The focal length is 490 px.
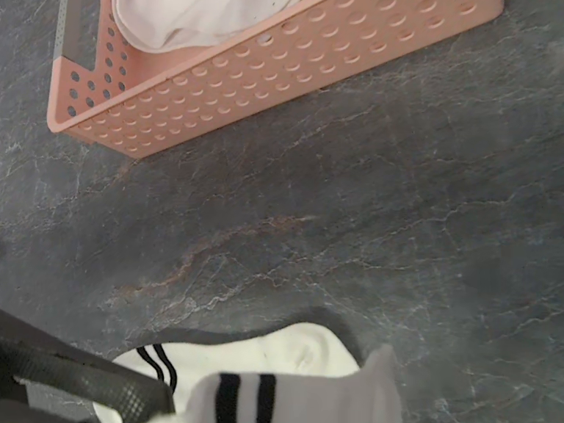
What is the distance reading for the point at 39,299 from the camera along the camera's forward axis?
41.4cm

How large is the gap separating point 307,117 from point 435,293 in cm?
12.8

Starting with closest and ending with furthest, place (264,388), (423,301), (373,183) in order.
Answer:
(264,388)
(423,301)
(373,183)

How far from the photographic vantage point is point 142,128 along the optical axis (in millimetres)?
346

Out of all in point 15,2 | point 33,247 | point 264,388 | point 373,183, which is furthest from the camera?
point 15,2

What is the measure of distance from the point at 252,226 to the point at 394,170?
0.092m

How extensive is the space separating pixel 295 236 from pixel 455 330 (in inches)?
3.83

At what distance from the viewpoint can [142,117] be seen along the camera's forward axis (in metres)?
0.330

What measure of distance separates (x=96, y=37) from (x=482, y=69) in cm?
28.0

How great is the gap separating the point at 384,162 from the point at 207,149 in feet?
0.428

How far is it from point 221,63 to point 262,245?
0.108 m

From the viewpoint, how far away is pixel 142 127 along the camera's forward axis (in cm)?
34.5

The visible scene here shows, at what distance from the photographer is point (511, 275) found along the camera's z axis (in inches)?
10.05

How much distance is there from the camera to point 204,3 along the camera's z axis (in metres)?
0.379

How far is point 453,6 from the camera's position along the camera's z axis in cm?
27.1

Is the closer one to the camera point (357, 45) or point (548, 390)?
point (548, 390)

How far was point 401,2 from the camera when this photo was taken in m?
0.262

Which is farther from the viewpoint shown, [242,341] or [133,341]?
[133,341]

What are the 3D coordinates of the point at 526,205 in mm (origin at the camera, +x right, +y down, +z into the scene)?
(109, -3, 261)

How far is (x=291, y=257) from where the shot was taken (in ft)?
1.012

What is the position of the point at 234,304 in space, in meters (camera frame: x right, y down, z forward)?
(-0.032, 0.055, 0.318)

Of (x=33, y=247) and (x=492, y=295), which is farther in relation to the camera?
(x=33, y=247)

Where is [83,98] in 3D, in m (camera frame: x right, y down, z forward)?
(-0.154, -0.082, 0.358)
